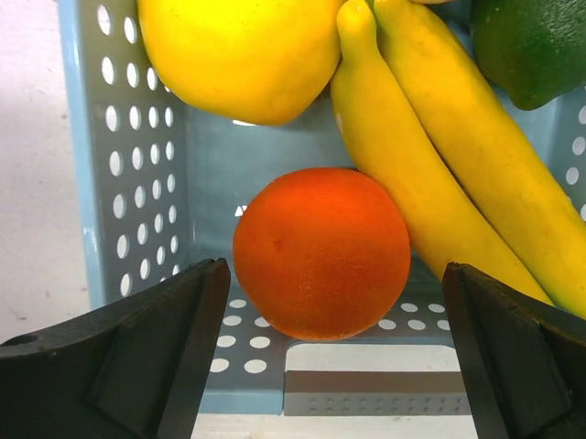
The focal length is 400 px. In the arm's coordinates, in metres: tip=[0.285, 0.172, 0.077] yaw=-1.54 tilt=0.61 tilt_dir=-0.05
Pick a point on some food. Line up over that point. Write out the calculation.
Food: pixel (321, 241)
Spot straight below the gripper: (334, 267)
Gap right in the image ≈ -0.005 m
Gap up in the image ≈ 0.009 m
Image right, in the arm's axes = (cos(yaw), sin(yaw)) = (cos(-1.54), sin(-1.54)) = (0.031, -1.000)
Image up, in the arm's axes = (-sin(yaw), cos(yaw)) = (1.000, 0.031)
Move = gap right * image right + gap up * image up = -0.005 * (0.031, -1.000) + 0.009 * (1.000, 0.031) = (0.009, 0.005) m
Target = tip + move = (0.285, 0.172) + (0.009, 0.005) = (0.294, 0.177) m
Length of the move = sqrt(0.009^2 + 0.005^2) = 0.010 m
Lined up already (within 0.02 m)? 0.010 < 0.02, so yes
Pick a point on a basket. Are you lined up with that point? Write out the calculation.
Basket: pixel (176, 164)
Spot straight below the gripper: (334, 267)
Gap right in the image ≈ -0.073 m
Gap up in the image ≈ 0.032 m
Image right, in the arm's axes = (cos(yaw), sin(yaw)) = (cos(-1.54), sin(-1.54)) = (0.031, -1.000)
Image up, in the arm's axes = (-sin(yaw), cos(yaw)) = (1.000, 0.031)
Move = gap right * image right + gap up * image up = -0.073 * (0.031, -1.000) + 0.032 * (1.000, 0.031) = (0.030, 0.074) m
Target = tip + move = (0.285, 0.172) + (0.030, 0.074) = (0.315, 0.246) m
Length of the move = sqrt(0.030^2 + 0.074^2) = 0.080 m
Lined up (within 0.02 m)? 0.080 >= 0.02, so no
